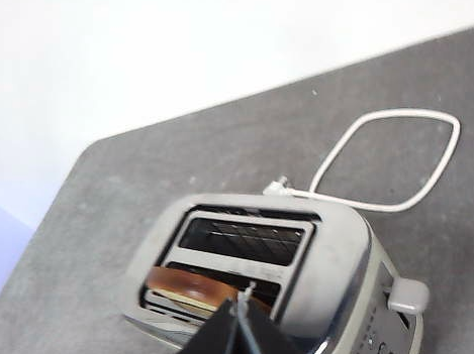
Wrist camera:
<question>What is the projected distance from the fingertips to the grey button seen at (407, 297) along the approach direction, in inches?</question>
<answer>7.3</answer>
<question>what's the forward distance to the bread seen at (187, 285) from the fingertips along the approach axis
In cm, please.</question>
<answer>20.9</answer>
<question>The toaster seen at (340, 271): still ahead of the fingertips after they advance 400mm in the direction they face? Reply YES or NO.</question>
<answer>NO</answer>
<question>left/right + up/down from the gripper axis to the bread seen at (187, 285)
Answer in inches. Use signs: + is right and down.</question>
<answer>(-1.9, 4.4)</answer>
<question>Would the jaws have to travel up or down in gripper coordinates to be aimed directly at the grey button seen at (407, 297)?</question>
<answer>down</answer>
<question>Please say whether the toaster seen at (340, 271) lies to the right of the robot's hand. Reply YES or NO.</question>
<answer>YES</answer>
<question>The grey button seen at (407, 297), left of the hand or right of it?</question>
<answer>right</answer>
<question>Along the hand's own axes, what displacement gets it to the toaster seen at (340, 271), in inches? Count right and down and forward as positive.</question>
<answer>(2.7, 3.3, 7.1)</answer>
